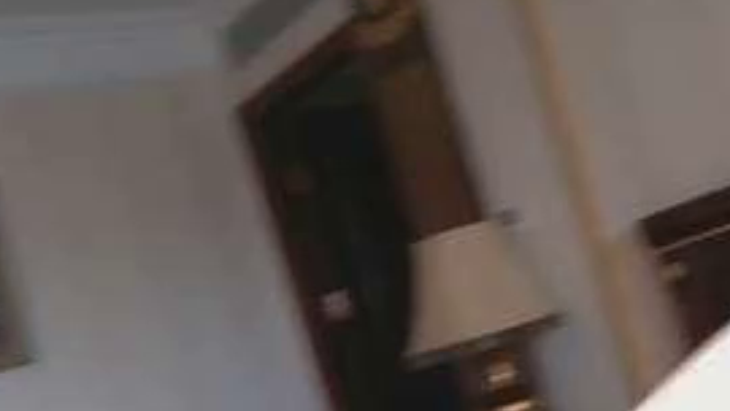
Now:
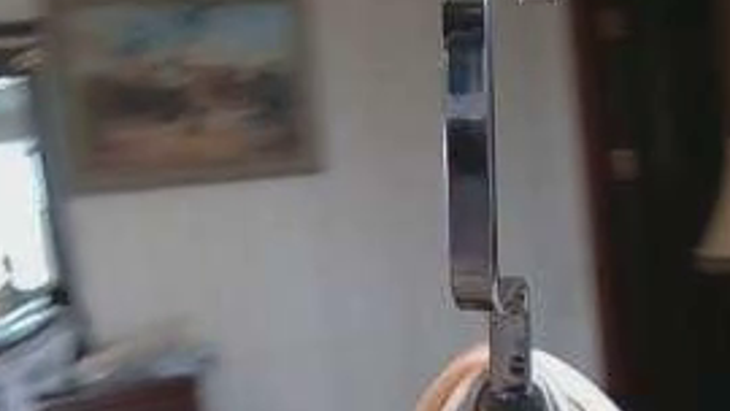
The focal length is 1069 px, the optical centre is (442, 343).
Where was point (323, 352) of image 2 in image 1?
out of view
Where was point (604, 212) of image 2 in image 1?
[326, 353]
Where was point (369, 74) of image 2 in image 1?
[67, 259]
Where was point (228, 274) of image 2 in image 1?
out of view
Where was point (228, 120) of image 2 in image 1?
out of view
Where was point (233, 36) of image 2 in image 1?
out of view
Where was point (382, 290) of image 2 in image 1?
out of view
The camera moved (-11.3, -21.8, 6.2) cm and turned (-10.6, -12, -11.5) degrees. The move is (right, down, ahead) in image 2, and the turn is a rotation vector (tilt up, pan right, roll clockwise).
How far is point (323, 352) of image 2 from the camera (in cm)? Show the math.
Match in image 1: out of view, so can't triangulate
Depth by eye ~ 353.1 cm
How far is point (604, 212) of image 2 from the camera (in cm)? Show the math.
Match in image 1: (326, 353)
Lens distortion: small
Without the rotation = (326, 353) rotated by (10.6, 12, 11.5) degrees = (570, 153)
Shift in y = 153 - 212 = -59 px
Pixels from centre = 153 - 343 = -190 px
Depth = (focal length * move down - pixels from centre * move ahead) / shift = (1069 * (-21.8) - (-190) * 6.2) / (-59) = (-23304.2 - (-1178)) / (-59) = -22126.2 / (-59) = 375.0 cm
